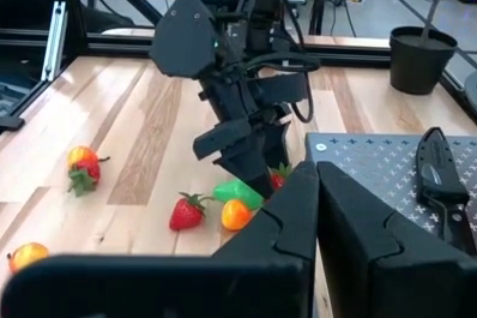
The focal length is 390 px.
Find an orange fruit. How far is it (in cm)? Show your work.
Location: (237, 214)
Edge pixels: (222, 226), (244, 204)
Size in pixels = √((244 - 222)² + (226 - 204)²) = 31 px
Real size ≈ 3.2 cm
Depth = focal length · real size / size in pixels = 390 · 3.2 / 31 = 40.3 cm
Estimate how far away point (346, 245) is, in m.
0.071
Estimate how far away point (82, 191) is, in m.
0.451
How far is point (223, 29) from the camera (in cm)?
39.9
